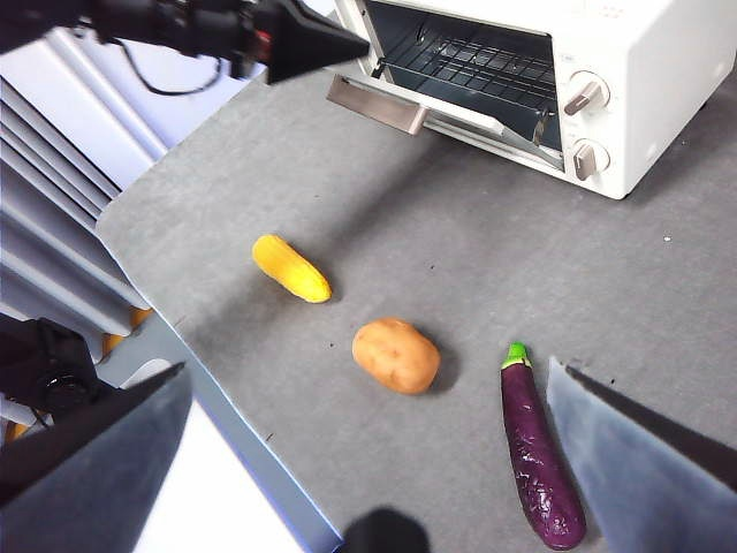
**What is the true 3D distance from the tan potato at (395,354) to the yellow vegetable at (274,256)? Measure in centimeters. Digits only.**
22.2

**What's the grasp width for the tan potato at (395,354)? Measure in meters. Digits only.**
0.057

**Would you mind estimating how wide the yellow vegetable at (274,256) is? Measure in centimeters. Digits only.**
4.0

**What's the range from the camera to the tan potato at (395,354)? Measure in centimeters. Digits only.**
46.9

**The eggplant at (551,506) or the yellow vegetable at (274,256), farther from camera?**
yellow vegetable

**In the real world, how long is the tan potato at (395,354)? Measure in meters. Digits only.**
0.084

